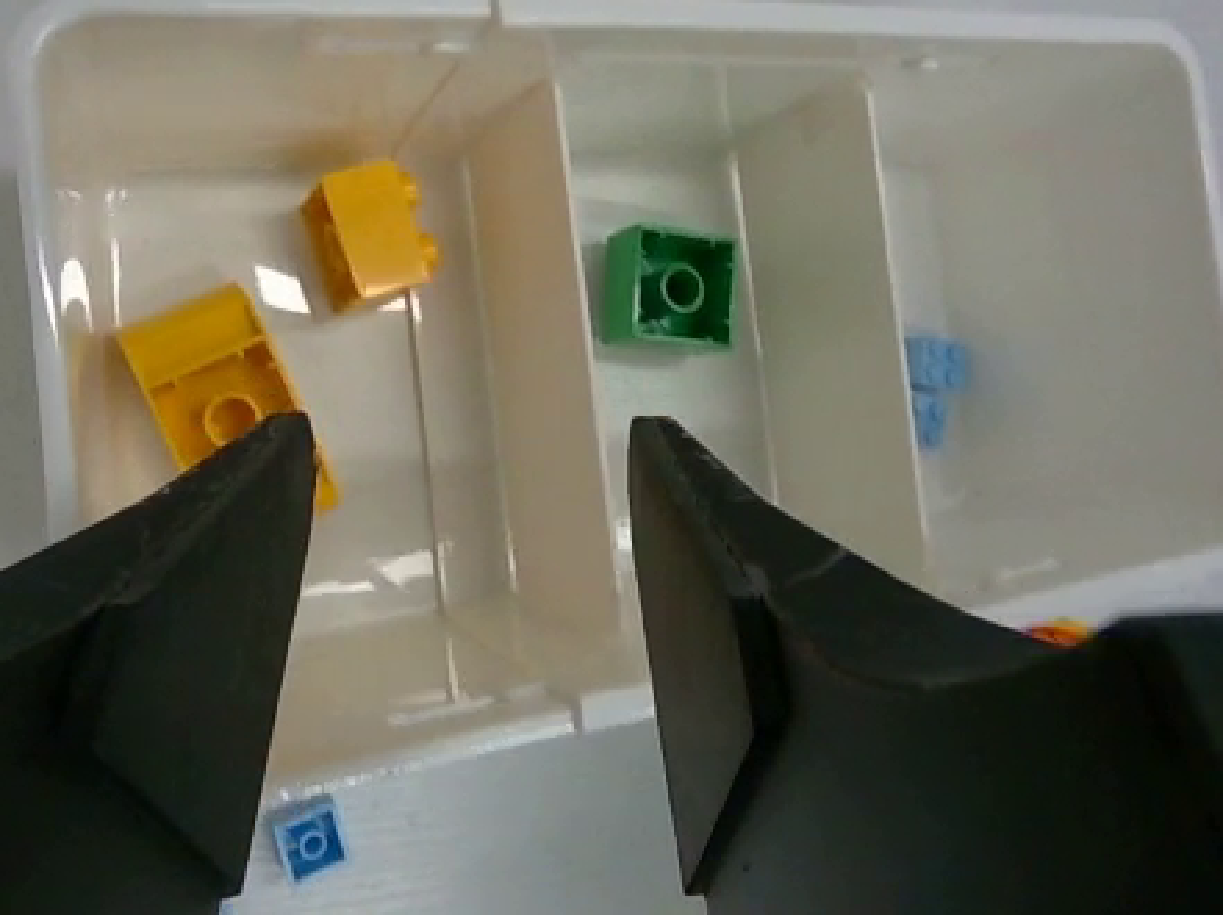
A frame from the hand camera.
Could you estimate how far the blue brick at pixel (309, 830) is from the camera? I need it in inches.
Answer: I'd say 10.5 inches.
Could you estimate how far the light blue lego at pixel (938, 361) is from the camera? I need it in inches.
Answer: I'd say 13.6 inches.
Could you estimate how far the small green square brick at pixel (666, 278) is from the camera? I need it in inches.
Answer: I'd say 11.6 inches.
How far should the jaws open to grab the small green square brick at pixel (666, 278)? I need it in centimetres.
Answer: Approximately 3.5 centimetres.
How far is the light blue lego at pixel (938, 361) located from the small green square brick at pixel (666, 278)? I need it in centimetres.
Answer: Around 10.9 centimetres, point to point.
